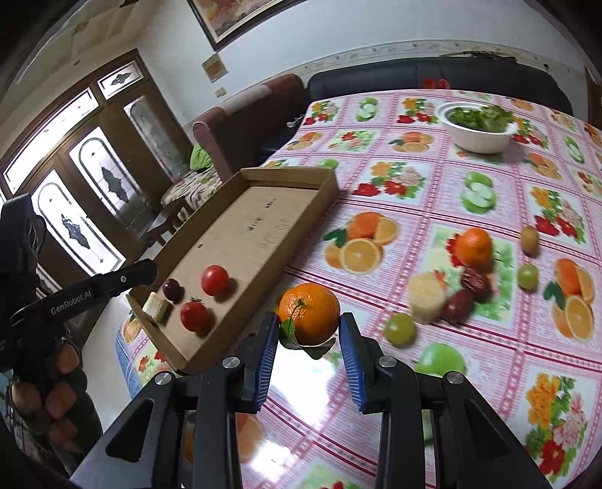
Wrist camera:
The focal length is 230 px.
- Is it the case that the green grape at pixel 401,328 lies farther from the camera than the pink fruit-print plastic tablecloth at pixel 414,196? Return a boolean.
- False
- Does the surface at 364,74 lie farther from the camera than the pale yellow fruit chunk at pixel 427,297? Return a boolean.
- True
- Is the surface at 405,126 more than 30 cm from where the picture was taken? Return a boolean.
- True
